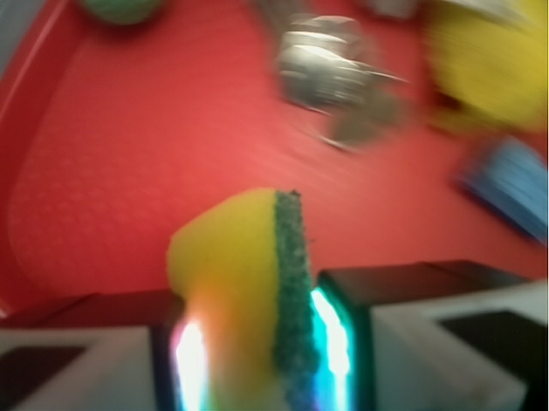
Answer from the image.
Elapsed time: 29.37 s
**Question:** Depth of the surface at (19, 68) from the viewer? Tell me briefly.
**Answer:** It's about 108 mm away.

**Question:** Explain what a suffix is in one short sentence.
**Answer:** A suffix is a group of letters added to the end of a word to change its meaning or form.

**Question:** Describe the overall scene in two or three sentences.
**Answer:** A gripper with dark and pale jaws reaches in from the bottom of the view, with a yellow sponge that has a dark green side between its jaws. Beneath it is a red surface with a raised edge on the left. Several blurry items lie toward the top and right, including a shiny silvery object, a yellow object and a blue block-like object.

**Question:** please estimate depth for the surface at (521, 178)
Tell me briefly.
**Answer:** Roughly 119 mm.

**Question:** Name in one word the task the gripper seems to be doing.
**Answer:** Grasping

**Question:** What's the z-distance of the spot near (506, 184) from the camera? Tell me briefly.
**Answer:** The camera is 120 mm from the spot near (506, 184).

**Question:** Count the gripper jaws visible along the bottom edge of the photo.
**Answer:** Two jaws

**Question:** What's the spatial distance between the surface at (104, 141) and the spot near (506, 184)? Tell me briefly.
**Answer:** Estimated: 183 mm.

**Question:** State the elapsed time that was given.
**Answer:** 29.37 s

